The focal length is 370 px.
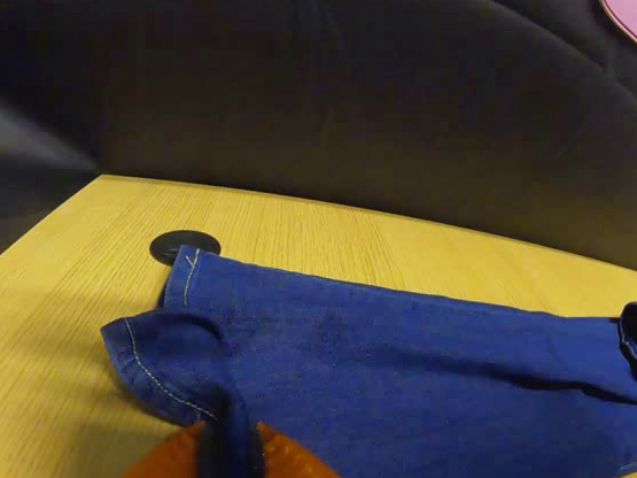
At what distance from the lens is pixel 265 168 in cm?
35.6

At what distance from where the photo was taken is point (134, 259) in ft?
0.836

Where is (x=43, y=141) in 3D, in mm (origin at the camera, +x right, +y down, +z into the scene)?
(-264, -119, 283)

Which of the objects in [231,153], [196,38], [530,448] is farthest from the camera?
[231,153]

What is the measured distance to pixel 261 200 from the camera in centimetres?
36.7

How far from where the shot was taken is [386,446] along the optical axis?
0.155 m

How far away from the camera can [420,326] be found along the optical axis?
233 mm

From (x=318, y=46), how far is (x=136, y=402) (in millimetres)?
300

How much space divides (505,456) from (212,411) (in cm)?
16.2

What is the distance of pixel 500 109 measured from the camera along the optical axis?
0.977 feet

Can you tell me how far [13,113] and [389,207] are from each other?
0.402 meters

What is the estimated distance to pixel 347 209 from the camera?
387mm

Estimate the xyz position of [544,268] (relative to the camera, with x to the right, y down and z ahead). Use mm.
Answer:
(278, 32, 388)

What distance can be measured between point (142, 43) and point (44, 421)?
1.004ft

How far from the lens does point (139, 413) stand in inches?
5.76

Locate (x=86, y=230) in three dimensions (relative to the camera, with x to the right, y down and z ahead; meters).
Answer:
(-0.195, -0.012, 0.273)

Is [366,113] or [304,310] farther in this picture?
[366,113]

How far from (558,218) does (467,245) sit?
0.151 m

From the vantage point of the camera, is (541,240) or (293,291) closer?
(293,291)

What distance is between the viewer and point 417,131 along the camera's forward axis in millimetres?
323

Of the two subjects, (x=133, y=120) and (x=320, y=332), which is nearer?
(x=320, y=332)

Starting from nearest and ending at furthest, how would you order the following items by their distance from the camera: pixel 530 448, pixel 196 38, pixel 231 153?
pixel 530 448, pixel 196 38, pixel 231 153

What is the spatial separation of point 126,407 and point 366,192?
1.022ft
